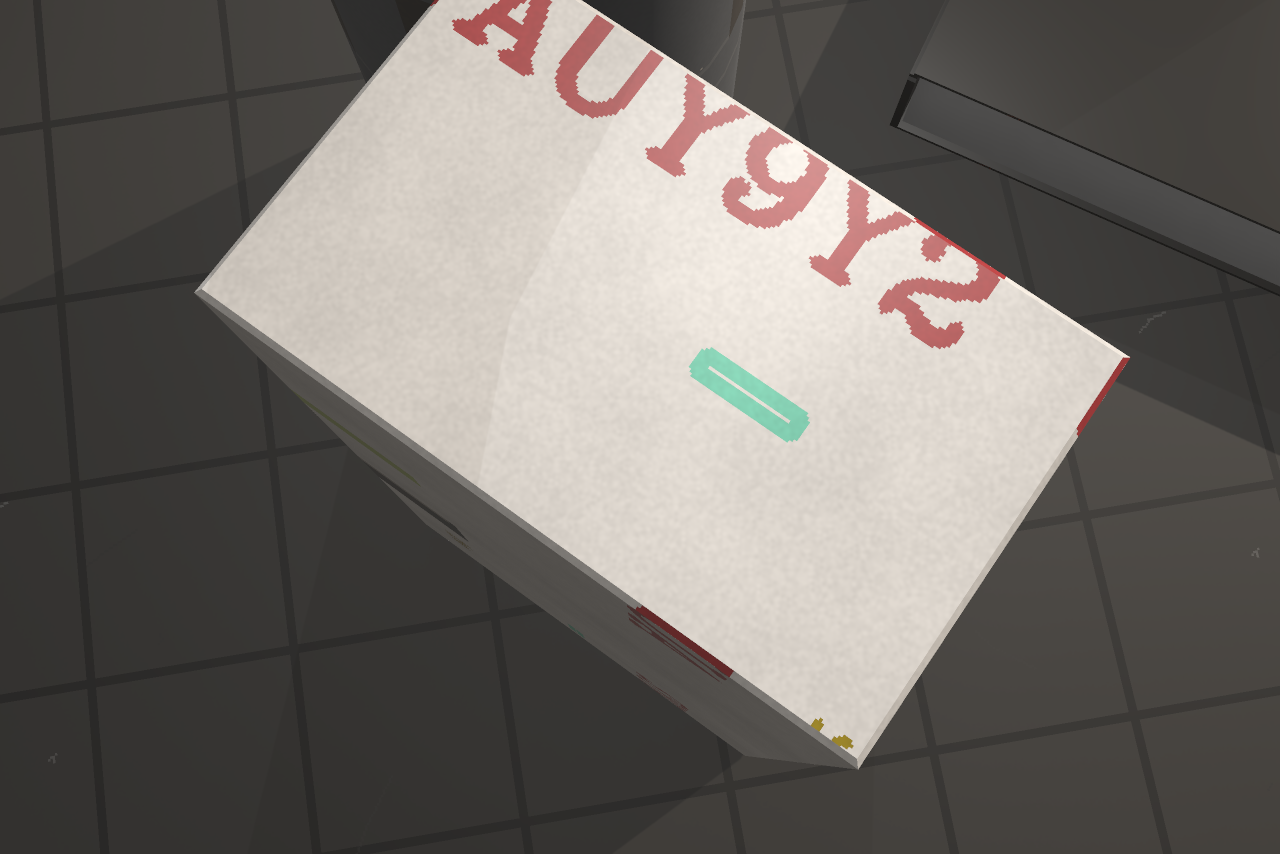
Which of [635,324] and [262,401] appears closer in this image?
[635,324]

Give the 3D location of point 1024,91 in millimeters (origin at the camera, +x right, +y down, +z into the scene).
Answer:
(89, -78, 323)

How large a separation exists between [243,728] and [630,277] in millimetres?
203

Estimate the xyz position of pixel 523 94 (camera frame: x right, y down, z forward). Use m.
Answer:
(-0.014, -0.039, 0.165)

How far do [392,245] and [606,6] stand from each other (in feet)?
0.20

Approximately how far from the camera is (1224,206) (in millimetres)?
317

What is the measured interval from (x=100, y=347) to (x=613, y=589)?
23.1cm

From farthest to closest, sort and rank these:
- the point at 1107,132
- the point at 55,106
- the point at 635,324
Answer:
the point at 55,106
the point at 1107,132
the point at 635,324

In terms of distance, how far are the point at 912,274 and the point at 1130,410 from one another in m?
0.20

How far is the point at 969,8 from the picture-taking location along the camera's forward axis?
0.33m

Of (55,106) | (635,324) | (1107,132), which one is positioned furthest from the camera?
(55,106)

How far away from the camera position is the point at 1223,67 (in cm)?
32.4

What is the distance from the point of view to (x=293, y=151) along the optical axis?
1.155 ft

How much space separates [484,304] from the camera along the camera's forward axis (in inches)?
6.28

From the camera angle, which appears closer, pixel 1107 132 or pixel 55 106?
pixel 1107 132

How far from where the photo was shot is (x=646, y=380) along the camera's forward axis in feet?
0.52

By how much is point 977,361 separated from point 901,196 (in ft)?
0.65

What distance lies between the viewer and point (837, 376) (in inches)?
6.20

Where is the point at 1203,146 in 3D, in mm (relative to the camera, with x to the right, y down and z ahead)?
(130, -64, 320)

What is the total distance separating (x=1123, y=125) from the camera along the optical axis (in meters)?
0.32

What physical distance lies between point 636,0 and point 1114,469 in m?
0.19

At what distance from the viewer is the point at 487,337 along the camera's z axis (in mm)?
159
